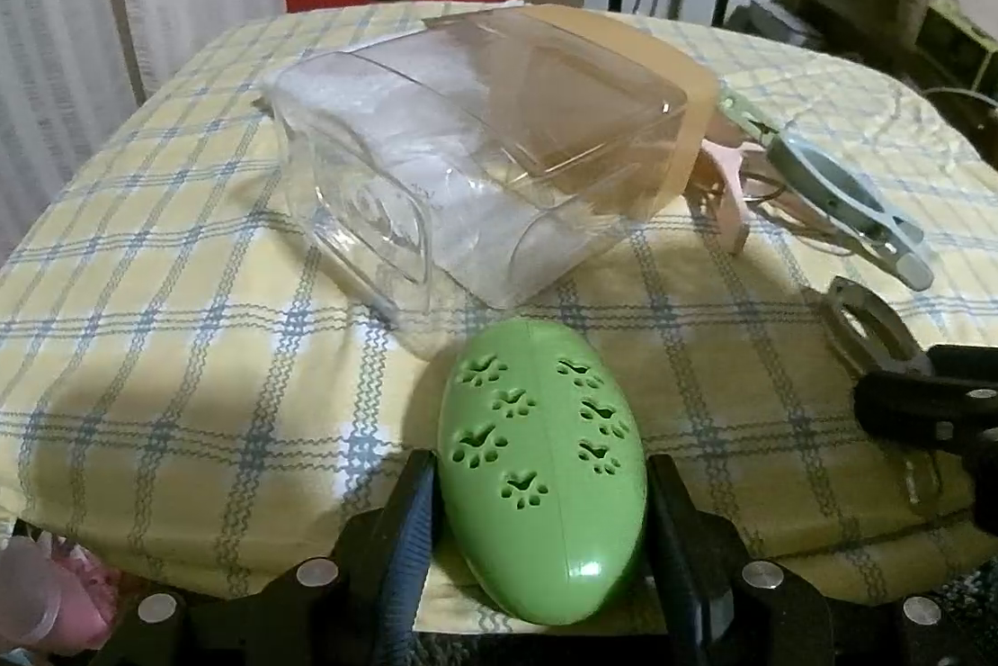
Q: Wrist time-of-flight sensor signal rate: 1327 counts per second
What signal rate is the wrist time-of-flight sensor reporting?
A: The wrist time-of-flight sensor is reporting 1327 counts per second.
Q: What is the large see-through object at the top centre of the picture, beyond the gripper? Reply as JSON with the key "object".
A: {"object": "clear plastic container"}
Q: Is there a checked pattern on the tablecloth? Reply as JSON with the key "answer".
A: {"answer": "yes"}
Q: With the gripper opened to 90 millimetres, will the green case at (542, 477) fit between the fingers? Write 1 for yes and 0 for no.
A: 1
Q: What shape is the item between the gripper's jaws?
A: A long oval, like an egg
